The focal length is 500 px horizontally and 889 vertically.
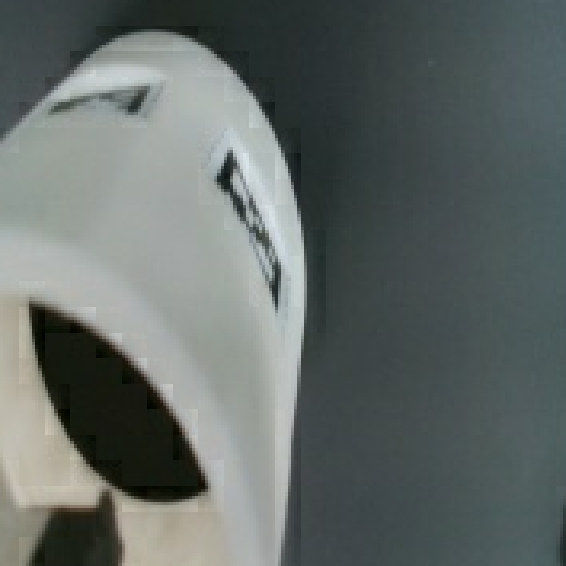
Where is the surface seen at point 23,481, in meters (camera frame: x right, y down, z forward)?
(-0.065, 0.028, 0.131)

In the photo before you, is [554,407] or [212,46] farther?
[554,407]

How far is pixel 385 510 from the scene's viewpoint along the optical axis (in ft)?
0.576

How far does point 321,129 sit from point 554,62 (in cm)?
7.6

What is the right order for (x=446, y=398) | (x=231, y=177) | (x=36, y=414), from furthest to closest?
(x=446, y=398) → (x=36, y=414) → (x=231, y=177)

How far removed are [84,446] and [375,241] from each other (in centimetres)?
10.1

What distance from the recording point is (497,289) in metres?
0.167

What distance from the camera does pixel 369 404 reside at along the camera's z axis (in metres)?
0.170

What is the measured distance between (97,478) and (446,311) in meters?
0.118

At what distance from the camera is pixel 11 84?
0.151 meters

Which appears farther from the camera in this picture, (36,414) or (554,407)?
(554,407)

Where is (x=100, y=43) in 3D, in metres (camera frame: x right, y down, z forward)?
(-0.053, -0.039, 0.150)

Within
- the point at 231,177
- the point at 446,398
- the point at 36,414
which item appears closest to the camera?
the point at 231,177

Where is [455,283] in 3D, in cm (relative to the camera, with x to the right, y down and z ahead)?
(5.8, 0.0, 16.6)

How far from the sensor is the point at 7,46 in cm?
15.0

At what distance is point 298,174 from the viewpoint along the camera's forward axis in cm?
15.9

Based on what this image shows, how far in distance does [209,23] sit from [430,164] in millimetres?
73

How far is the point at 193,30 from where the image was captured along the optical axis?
0.152m

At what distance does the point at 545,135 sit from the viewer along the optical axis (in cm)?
16.1

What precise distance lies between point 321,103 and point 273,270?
5.6cm

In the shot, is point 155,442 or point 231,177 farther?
point 155,442

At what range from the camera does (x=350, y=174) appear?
0.523ft

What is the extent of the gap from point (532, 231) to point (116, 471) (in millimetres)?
144
